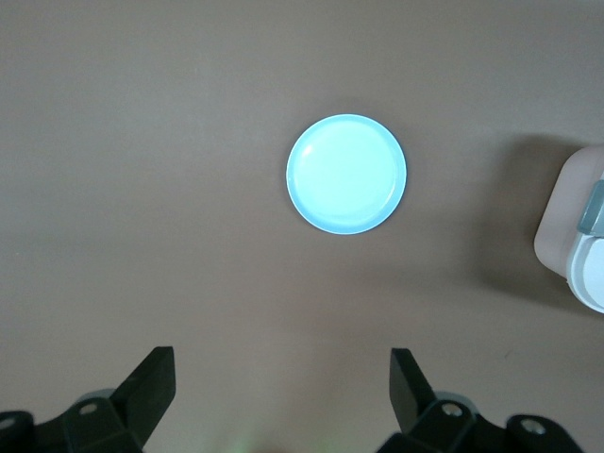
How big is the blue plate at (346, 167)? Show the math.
True size ≈ 18.5 cm
Edge pixels: (346, 114), (346, 233)
Size in the image = 233 - 114 = 119 px
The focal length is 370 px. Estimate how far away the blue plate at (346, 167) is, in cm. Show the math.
Distance = focal length * true size / size in the image = 370 * 18.5 / 119 = 57.5 cm
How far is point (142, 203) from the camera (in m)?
0.622
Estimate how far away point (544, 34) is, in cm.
53.2
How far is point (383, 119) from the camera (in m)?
0.569
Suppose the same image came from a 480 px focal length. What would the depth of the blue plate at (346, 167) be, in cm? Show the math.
Distance = focal length * true size / size in the image = 480 * 18.5 / 119 = 74.6 cm
